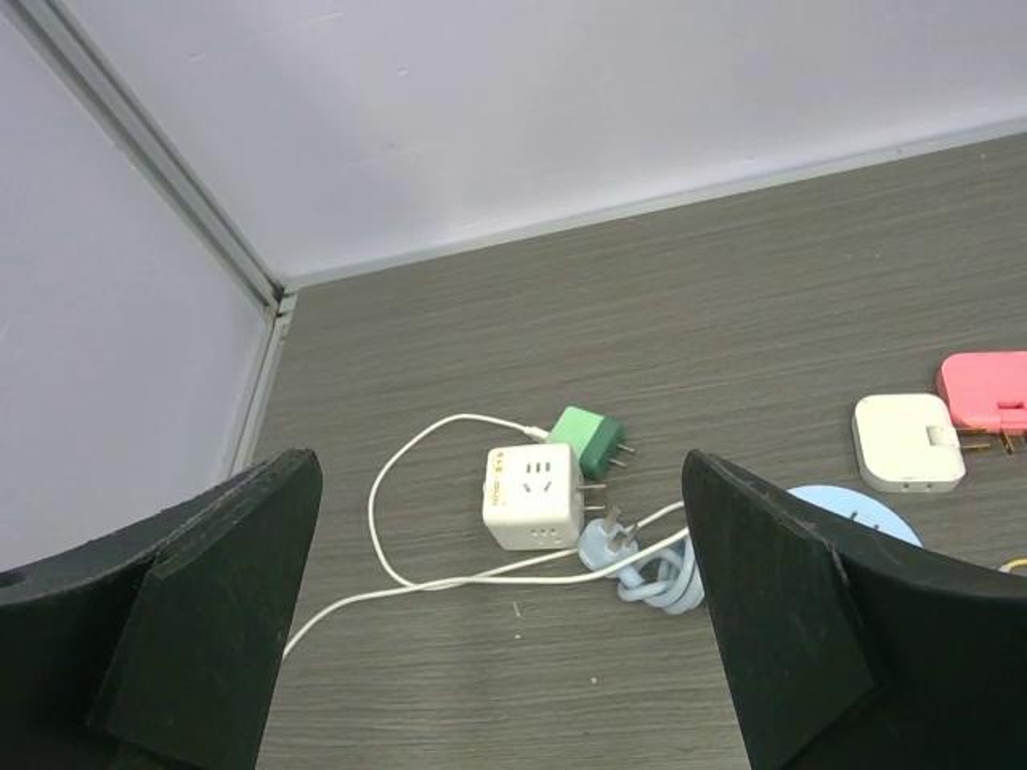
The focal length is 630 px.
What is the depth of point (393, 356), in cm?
58.3
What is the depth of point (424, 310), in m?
0.61
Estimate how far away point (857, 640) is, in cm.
7.5
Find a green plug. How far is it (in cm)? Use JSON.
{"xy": [594, 433], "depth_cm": 44.5}
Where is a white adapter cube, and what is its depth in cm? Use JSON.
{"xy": [907, 440], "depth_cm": 39.3}
